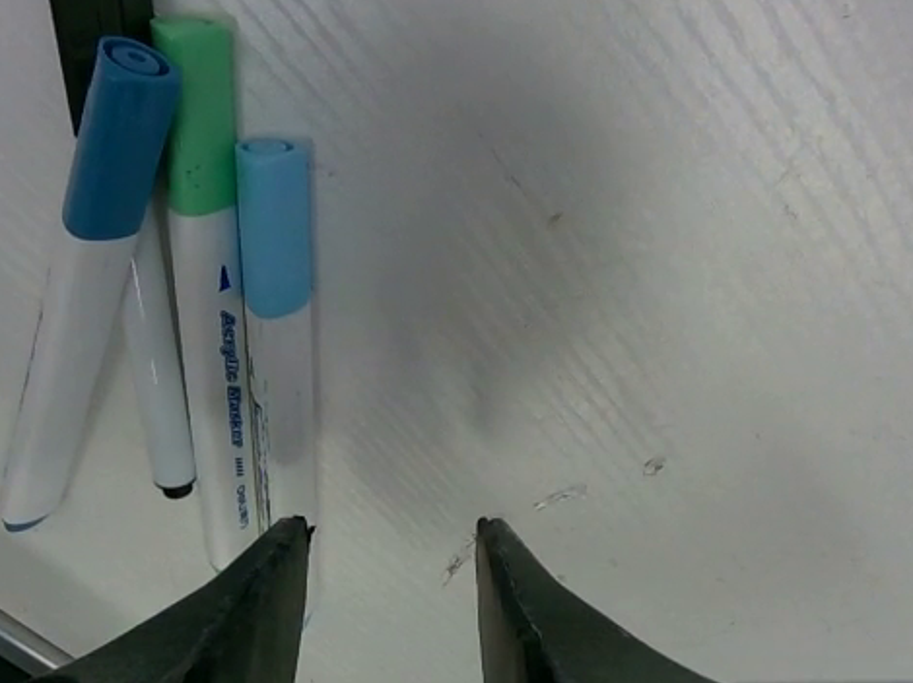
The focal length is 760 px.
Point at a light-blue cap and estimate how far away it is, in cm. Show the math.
Pixel: (272, 165)
Edge pixels: (271, 140), (278, 316)
Size in the image = √((278 − 271)² + (316 − 140)²) = 176 px
Physical size ≈ 3.2 cm
Depth = focal length × physical size ÷ size in the image = 760 × 3.2 ÷ 176 = 13.8 cm
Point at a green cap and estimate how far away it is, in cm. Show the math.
Pixel: (195, 43)
Edge pixels: (190, 19), (199, 214)
Size in the image = √((199 − 190)² + (214 − 19)²) = 195 px
Physical size ≈ 3.1 cm
Depth = focal length × physical size ÷ size in the image = 760 × 3.1 ÷ 195 = 12.1 cm
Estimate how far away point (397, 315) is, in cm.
15.2
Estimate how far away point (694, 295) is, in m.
0.14
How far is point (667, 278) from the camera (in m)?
0.14
